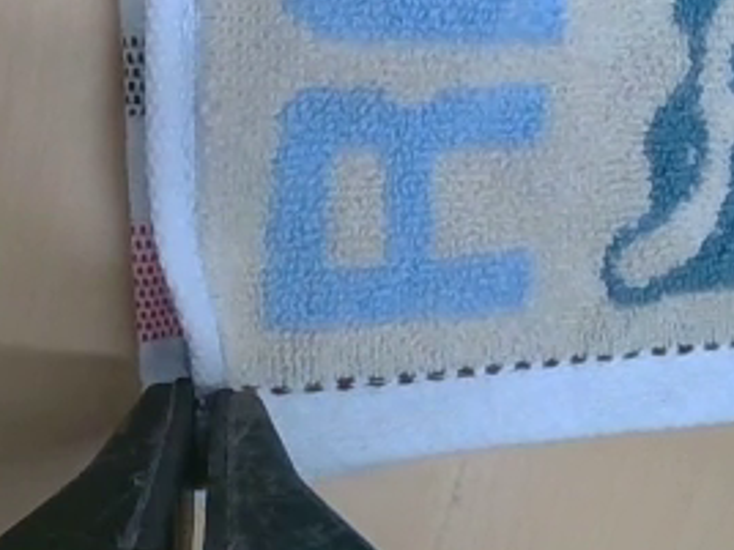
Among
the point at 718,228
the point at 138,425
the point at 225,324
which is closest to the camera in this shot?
the point at 138,425

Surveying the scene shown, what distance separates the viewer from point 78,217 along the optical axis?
13.8cm

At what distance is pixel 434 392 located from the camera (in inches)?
6.30

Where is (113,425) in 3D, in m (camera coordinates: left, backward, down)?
(0.036, -0.149, 0.021)

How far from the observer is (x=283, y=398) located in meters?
0.150

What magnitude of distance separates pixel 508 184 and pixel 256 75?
42 millimetres

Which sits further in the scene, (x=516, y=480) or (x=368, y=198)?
(x=516, y=480)

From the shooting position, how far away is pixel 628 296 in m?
0.170

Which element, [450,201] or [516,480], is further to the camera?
[516,480]

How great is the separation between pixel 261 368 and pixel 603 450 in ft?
0.213

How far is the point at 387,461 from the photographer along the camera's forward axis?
0.161m

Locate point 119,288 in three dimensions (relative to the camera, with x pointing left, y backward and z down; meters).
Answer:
(0.033, -0.144, 0.002)

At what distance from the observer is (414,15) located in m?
0.142

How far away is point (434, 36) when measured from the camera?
144 millimetres

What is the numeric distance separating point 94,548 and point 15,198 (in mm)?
63

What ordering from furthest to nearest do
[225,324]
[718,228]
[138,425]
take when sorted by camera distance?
[718,228] → [225,324] → [138,425]

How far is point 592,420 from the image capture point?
176mm

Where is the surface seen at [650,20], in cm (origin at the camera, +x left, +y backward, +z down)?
(-4.1, -15.9, -3.7)

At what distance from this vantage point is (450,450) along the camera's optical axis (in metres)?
0.165

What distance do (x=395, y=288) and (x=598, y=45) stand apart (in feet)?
0.148

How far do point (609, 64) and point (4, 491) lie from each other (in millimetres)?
106

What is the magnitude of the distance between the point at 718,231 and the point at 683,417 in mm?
32

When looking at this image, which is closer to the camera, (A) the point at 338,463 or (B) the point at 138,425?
(B) the point at 138,425
